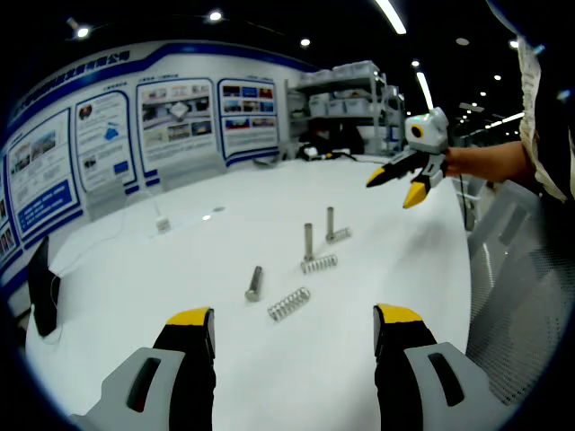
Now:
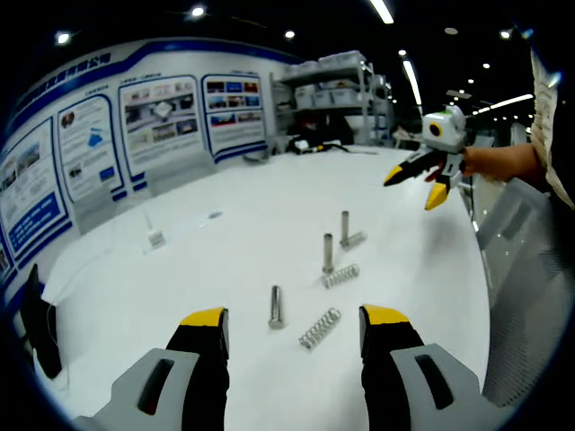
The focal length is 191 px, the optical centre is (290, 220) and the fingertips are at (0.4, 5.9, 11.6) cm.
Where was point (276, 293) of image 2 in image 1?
[258, 273]
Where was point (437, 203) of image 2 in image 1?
[417, 201]
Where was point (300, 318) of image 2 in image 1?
[275, 295]
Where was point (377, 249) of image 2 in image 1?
[362, 244]
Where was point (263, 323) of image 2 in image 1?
[242, 296]
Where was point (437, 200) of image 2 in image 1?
[415, 199]
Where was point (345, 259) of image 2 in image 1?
[327, 251]
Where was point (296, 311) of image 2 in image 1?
[273, 288]
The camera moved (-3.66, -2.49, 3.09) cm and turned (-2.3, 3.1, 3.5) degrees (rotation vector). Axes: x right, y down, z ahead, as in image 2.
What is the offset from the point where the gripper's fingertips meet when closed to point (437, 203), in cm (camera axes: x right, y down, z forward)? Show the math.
In image 1: (417, 201)
Lens distortion: too large to triangulate
Depth ≈ 20.9 cm
Right of the camera ≈ 20.8 cm
Down from the camera ≈ -2.3 cm
Offset = (right, down, depth) - fingertips = (20.8, -2.3, 20.9) - (0.4, 5.9, 11.6) = (20.4, -8.2, 9.3) cm
Would closing now pinch that exact spot? no
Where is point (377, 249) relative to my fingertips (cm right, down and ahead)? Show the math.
In image 1: (362, 244)
Lens distortion: too large to triangulate
Depth ≈ 28.4 cm
Right of the camera ≈ 14.2 cm
Down from the camera ≈ 4.7 cm
Offset = (right, down, depth) - fingertips = (14.2, 4.7, 28.4) - (0.4, 5.9, 11.6) = (13.8, -1.2, 16.8) cm
Would closing now pinch that exact spot? no
